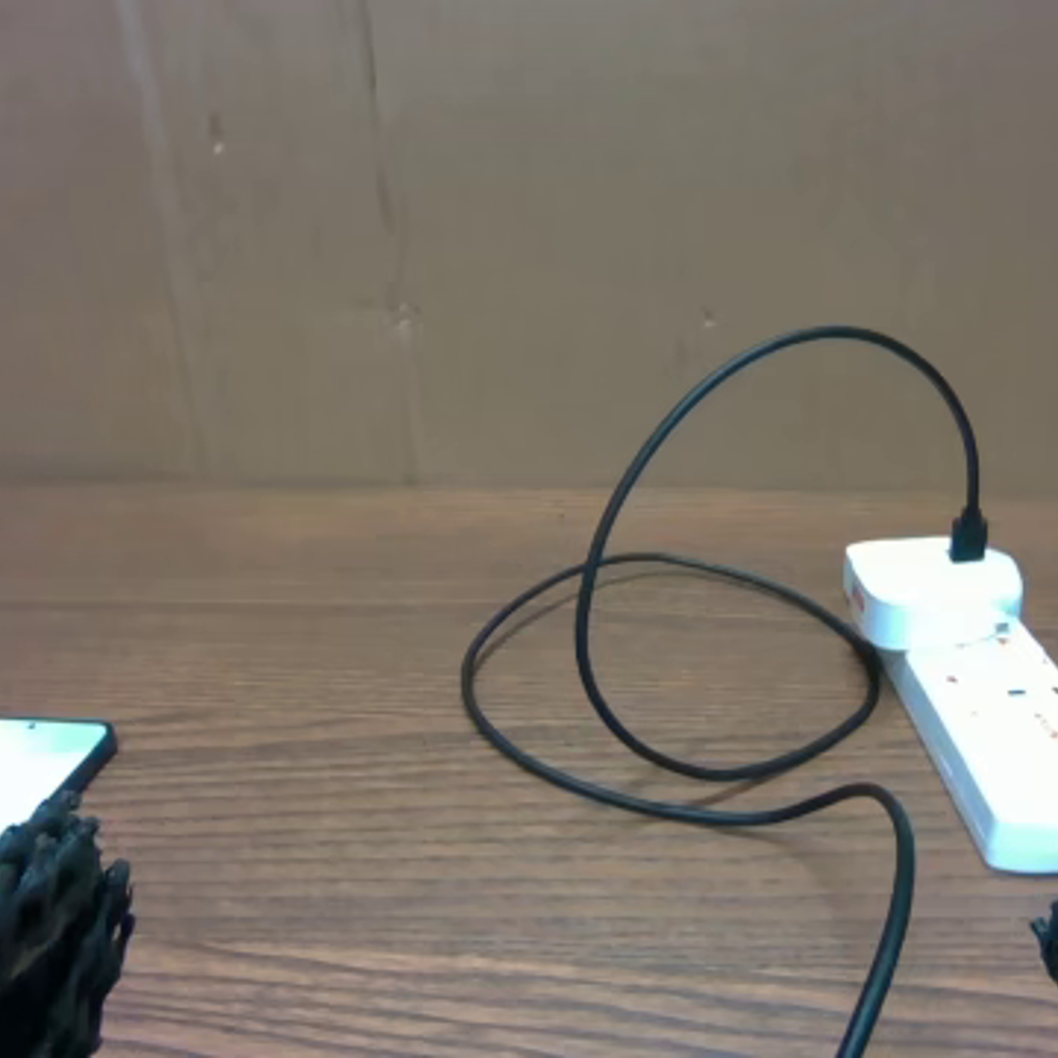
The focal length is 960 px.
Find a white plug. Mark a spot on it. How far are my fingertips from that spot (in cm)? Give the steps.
Where the fingertips would meet: pixel (601, 875), depth ≈ 9.5 cm
White plug: pixel (1044, 780), depth ≈ 33.4 cm
Forward = object depth − fingertip depth = 33.4 − 9.5 = 23.9 cm
Right of the fingertips ≈ 15.6 cm
Down from the fingertips ≈ 5.5 cm
Total distance = √(forward² + right² + down²) = √(23.9² + 15.6² + 5.5²) = 29.1 cm
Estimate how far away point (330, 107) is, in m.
0.551
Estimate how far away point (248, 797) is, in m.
0.372
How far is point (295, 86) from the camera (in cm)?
54.7
